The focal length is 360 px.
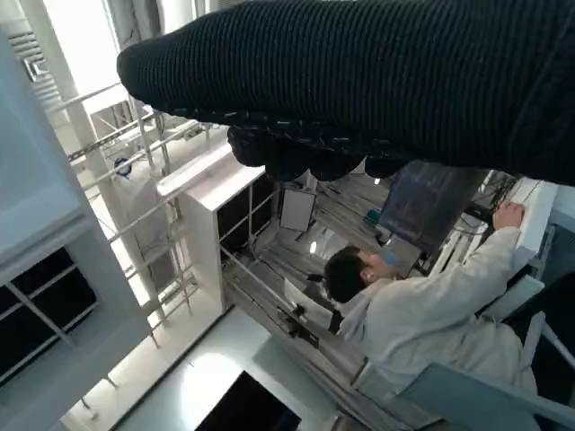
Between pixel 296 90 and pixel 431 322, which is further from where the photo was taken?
pixel 431 322

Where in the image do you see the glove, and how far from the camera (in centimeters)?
(377, 81), 6.5 centimeters

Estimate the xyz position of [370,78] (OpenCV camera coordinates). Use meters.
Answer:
(0.015, -0.025, 0.066)

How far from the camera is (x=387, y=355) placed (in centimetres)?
108.9

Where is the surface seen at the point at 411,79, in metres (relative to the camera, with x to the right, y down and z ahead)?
(0.022, -0.023, 0.063)

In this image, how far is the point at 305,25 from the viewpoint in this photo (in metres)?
0.068

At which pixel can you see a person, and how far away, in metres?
[422, 310], 1.015 metres

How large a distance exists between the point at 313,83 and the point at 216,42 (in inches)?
0.94

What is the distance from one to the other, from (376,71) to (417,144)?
0.015 metres

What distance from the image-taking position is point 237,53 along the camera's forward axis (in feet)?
0.245

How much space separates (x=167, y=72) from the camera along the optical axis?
8.3cm

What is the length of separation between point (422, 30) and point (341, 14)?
0.015 meters

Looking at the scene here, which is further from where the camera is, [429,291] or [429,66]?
[429,291]

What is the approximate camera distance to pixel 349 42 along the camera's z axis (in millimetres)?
66

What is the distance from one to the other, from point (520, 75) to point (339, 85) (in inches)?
1.15

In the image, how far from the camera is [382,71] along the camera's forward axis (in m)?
0.065

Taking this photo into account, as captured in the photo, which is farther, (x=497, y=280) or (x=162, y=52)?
(x=497, y=280)

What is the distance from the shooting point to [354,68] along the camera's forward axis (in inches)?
2.60

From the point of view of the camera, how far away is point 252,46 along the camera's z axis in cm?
7.3
